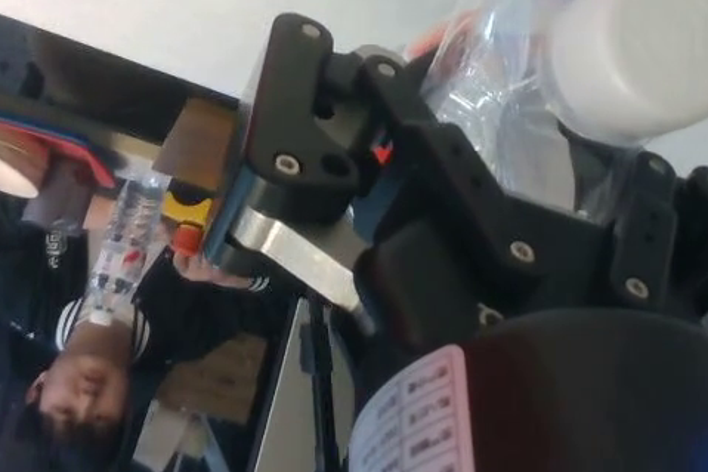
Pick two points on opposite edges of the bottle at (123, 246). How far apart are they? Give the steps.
Physical size ≈ 6.8 cm
Edge pixels: (104, 240), (147, 255)
Size in pixels = √((147 − 104)² + (255 − 240)²) = 46 px
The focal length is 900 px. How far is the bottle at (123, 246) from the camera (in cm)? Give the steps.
Distance = focal length × physical size / size in pixels = 900 × 6.8 / 46 = 133.0 cm
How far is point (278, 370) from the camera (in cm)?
135.9
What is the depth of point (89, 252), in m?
1.830
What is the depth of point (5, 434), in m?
4.117
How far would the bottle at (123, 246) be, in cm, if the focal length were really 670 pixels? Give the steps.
Distance = focal length × physical size / size in pixels = 670 × 6.8 / 46 = 99.0 cm
